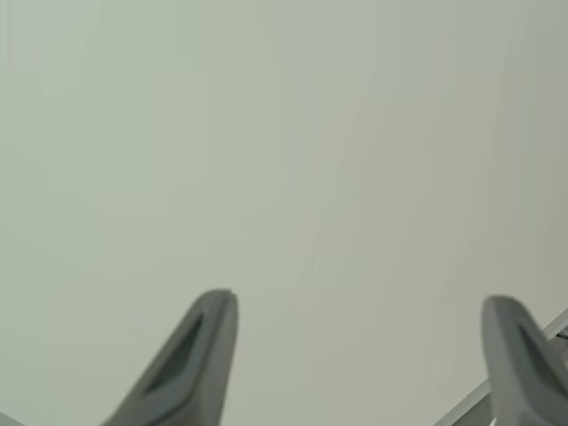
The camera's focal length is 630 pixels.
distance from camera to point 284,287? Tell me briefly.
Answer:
In camera coordinates, point 284,287 has a depth of 0.822 metres.
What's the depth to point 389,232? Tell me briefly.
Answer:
The camera is separated from point 389,232 by 0.771 metres.
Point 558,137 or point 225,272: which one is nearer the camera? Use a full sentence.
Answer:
Comparing how far point 558,137 and point 225,272 are from the camera, the nearer is point 558,137.
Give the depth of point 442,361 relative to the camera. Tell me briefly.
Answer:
By my estimate, point 442,361 is 0.839 metres from the camera.
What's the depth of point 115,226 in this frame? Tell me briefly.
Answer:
The camera is separated from point 115,226 by 0.815 metres.
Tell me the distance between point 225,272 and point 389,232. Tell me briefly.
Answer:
The 3D distance between point 225,272 and point 389,232 comes to 0.219 metres.
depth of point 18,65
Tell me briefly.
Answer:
The distance from the camera to point 18,65 is 0.749 metres.
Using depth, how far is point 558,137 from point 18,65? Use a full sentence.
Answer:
Measured point to point, point 558,137 and point 18,65 are 0.611 metres apart.
